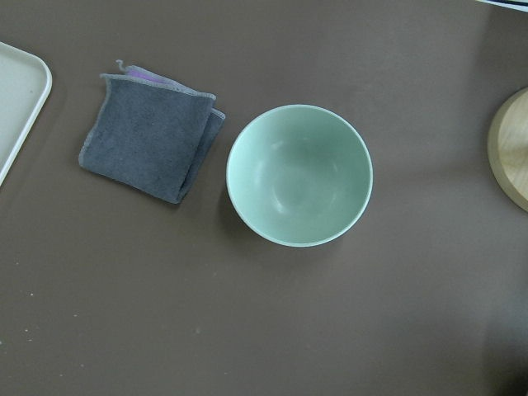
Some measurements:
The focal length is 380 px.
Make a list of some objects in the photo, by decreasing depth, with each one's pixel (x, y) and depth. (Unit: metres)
white tray: [25, 81]; 0.453 m
gray cloth: [152, 134]; 0.419 m
mint green bowl: [297, 175]; 0.390 m
round wooden board: [507, 142]; 0.381 m

